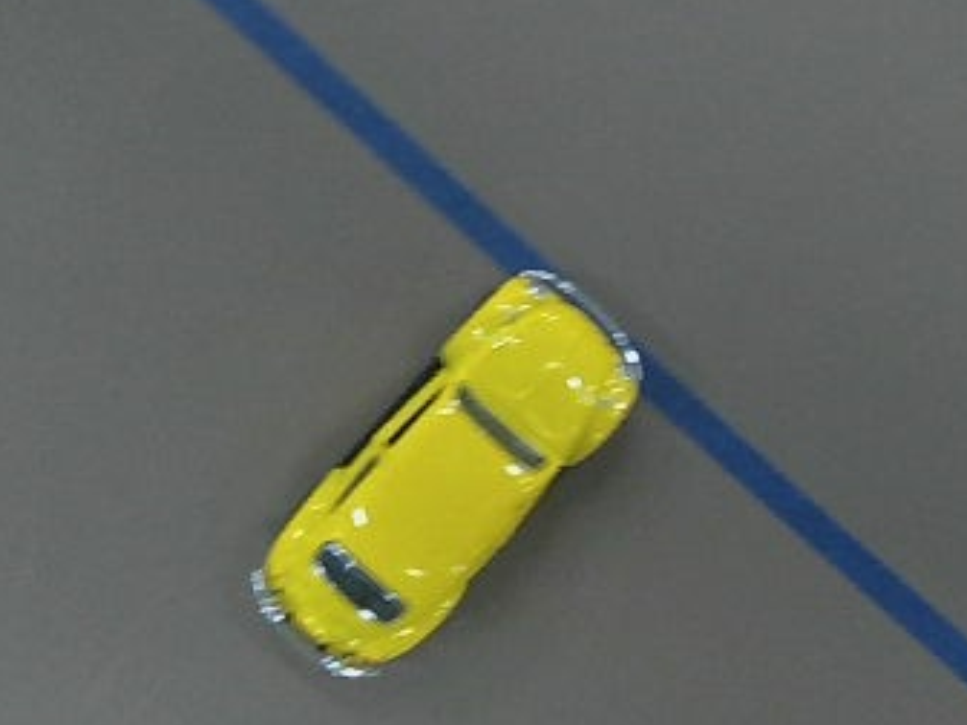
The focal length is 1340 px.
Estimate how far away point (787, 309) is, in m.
0.377
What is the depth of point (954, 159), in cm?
38.5
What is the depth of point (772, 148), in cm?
37.6
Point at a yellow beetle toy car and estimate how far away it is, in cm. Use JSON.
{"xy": [522, 392], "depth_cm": 33.5}
